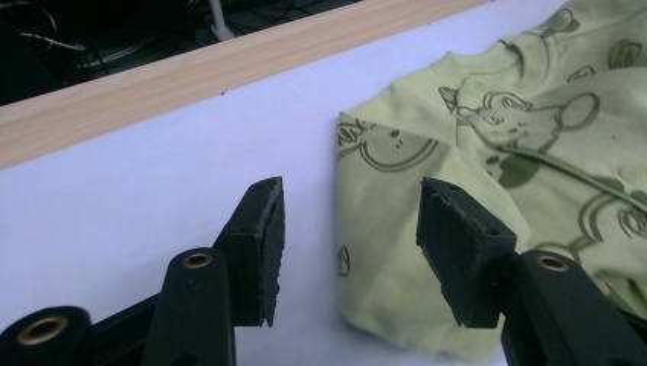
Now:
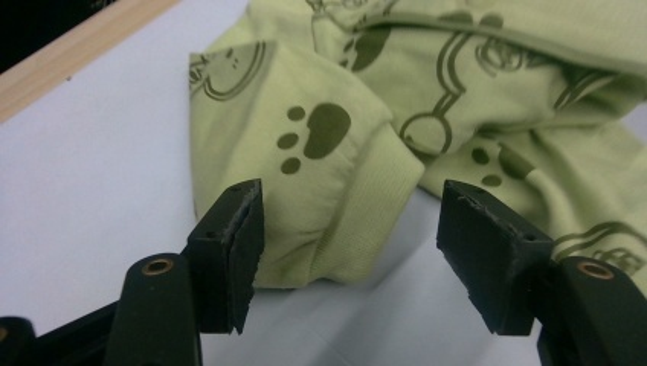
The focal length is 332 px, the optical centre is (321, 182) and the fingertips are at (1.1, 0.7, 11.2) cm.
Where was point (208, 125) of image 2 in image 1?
[363, 187]
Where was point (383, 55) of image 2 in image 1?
[531, 184]
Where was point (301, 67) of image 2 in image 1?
[467, 174]
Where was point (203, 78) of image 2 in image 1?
[359, 141]
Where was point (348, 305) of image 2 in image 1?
out of view
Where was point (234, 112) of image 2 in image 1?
[395, 186]
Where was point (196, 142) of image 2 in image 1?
[348, 199]
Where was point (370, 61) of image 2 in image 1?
[517, 184]
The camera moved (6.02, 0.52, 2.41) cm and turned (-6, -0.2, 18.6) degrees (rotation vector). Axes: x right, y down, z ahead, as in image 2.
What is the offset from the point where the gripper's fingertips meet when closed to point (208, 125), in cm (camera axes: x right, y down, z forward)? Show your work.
Match in image 1: (363, 187)
Lens distortion: small
Without the rotation = (363, 187) rotated by (6, 0.2, -18.6) degrees = (358, 139)
Shift in x = 358 - 208 = 150 px
Pixels from centre = 358 - 321 = 37 px
Depth = (focal length · move right - pixels from centre · move ahead) / shift = (332 · 6.02 - 37 · 2.41) / 150 = (1998.64 - 89.17) / 150 = 1909.47 / 150 = 12.7 cm
Right of the camera = (x - centre x) · depth / focal length = (208 - 321) · 12.7 / 332 = -4.3 cm
Down from the camera = (y - centre y) · depth / focal length = (125 - 182) · 12.7 / 332 = -2.2 cm
From the fingertips = (right, down, depth) - fingertips = (-4.3, -2.2, 12.7) - (1.1, 0.7, 11.2) = (-5.4, -2.9, 1.5) cm
Between the fingers? no
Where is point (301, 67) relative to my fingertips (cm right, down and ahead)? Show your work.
Match in image 1: (467, 174)
Lens distortion: small
Without the rotation = (467, 174) rotated by (6, 0.2, -18.6) degrees = (455, 92)
Shift in x = 455 - 301 = 154 px
Pixels from centre = 455 - 321 = 134 px
Depth = (focal length · move right - pixels from centre · move ahead) / shift = (332 · 6.02 - 134 · 2.41) / 154 = (1998.64 - 322.94) / 154 = 1675.7 / 154 = 10.9 cm
Right of the camera = (x - centre x) · depth / focal length = (301 - 321) · 10.9 / 332 = -0.7 cm
Down from the camera = (y - centre y) · depth / focal length = (67 - 182) · 10.9 / 332 = -3.8 cm
From the fingertips = (right, down, depth) - fingertips = (-0.7, -3.8, 10.9) - (1.1, 0.7, 11.2) = (-1.8, -4.5, -0.3) cm
Between the fingers? no
